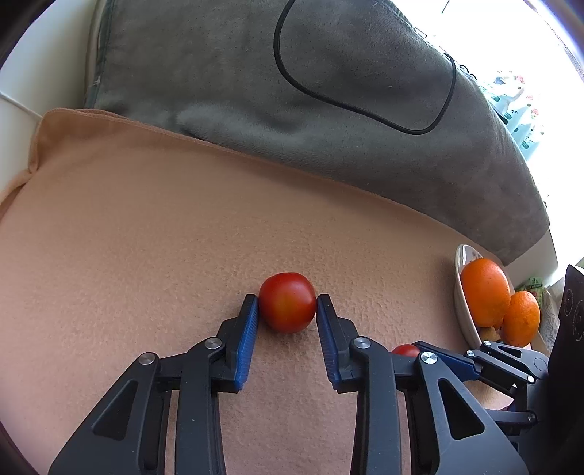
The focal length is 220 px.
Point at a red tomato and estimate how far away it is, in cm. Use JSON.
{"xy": [287, 296], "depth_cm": 10.8}
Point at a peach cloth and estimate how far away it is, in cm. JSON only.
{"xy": [137, 235], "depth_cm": 11.7}
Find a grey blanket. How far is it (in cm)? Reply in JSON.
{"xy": [191, 68], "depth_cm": 13.6}
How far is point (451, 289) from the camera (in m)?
0.205
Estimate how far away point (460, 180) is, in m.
0.191
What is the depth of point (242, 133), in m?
0.176
